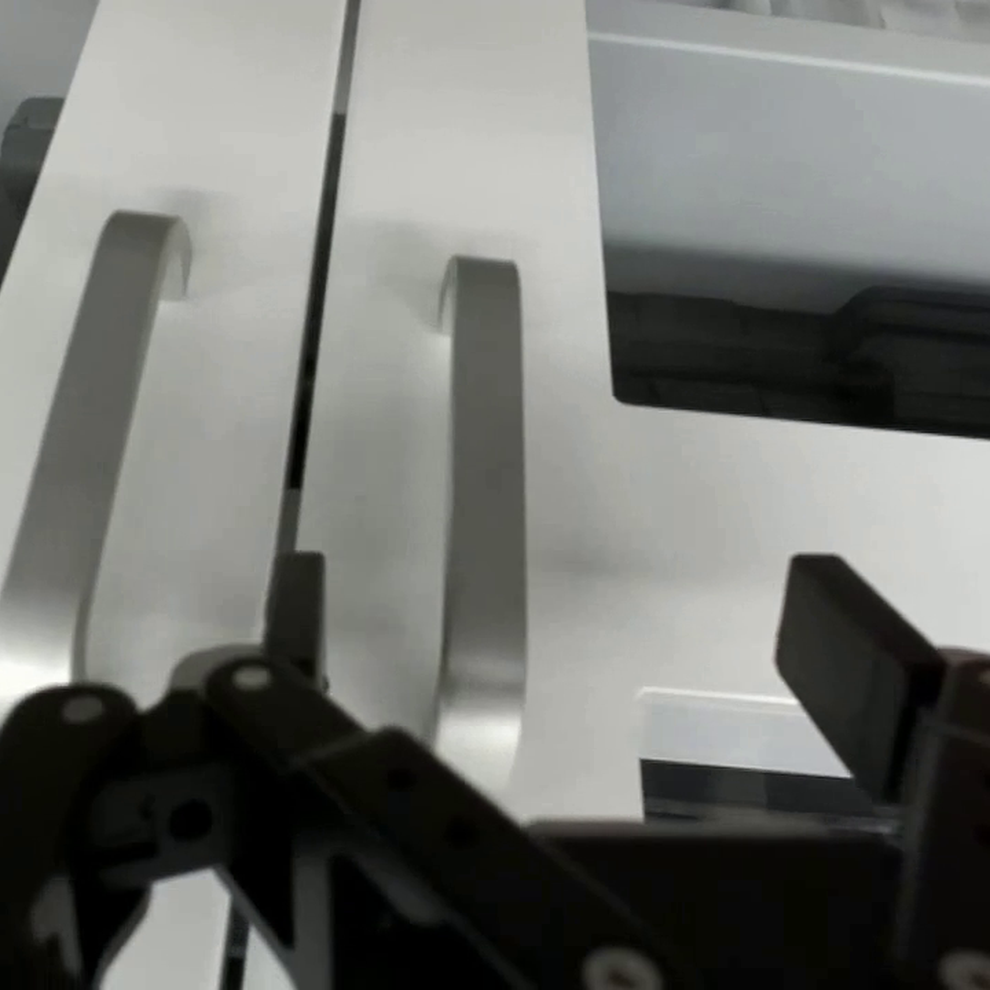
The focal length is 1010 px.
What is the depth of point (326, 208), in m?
0.243
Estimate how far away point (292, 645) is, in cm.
12.9
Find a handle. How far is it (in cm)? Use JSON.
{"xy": [142, 245], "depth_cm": 19.3}
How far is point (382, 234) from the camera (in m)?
0.232
